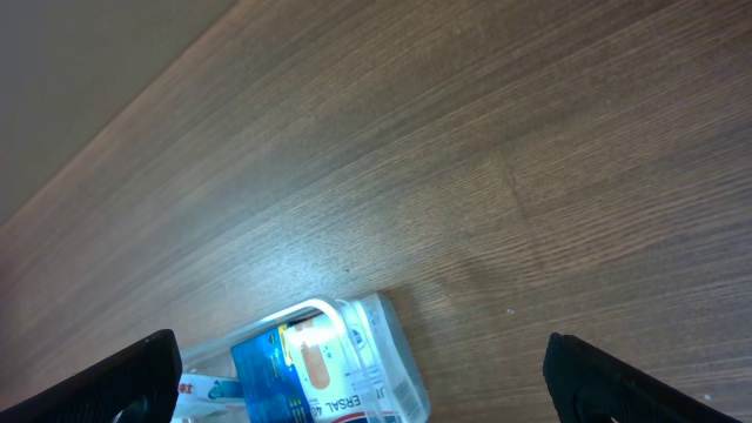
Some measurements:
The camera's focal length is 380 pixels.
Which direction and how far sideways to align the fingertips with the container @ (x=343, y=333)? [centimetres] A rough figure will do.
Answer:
From here, 2 centimeters left.
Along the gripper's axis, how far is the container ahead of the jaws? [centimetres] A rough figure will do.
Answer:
Looks like 15 centimeters.
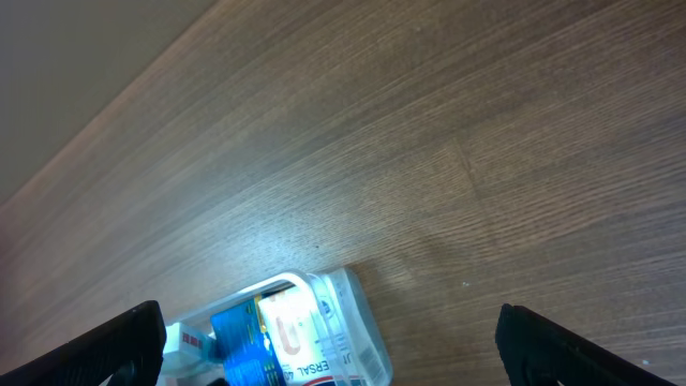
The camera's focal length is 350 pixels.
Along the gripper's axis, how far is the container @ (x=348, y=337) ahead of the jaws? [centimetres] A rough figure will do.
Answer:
Looks like 14 centimeters.
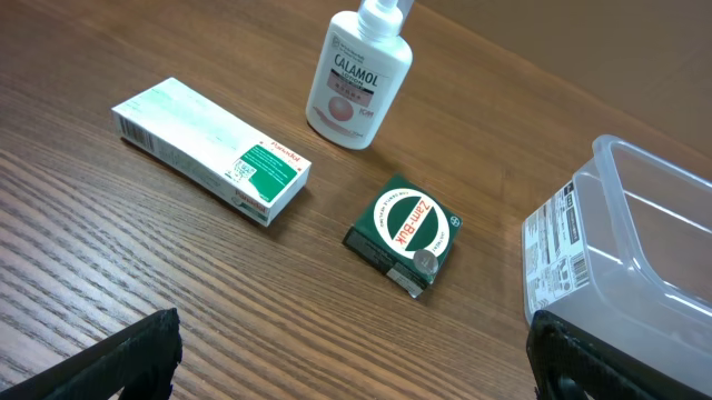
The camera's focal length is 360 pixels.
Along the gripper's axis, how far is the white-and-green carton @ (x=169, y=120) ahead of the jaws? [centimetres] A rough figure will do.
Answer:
Looks like 16 centimeters.
